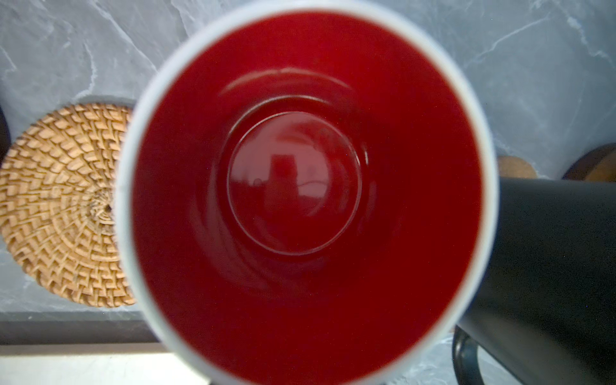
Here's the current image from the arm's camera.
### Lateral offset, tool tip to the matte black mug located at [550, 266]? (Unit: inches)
3.0 to the right

